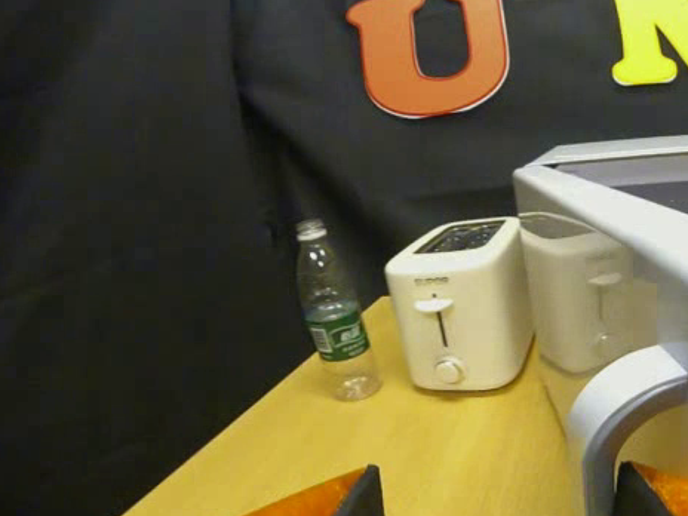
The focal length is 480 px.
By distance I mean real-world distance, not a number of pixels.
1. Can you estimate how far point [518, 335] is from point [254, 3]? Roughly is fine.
approx. 83 centimetres
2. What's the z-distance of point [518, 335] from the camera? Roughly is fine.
approx. 44 centimetres
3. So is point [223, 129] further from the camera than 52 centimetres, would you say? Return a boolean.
true
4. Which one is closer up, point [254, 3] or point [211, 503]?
point [211, 503]
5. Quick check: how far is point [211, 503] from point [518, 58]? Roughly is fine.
approx. 80 centimetres
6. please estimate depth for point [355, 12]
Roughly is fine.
approx. 76 centimetres
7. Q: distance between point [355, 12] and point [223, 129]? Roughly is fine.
approx. 33 centimetres
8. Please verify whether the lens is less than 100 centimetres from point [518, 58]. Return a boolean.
true
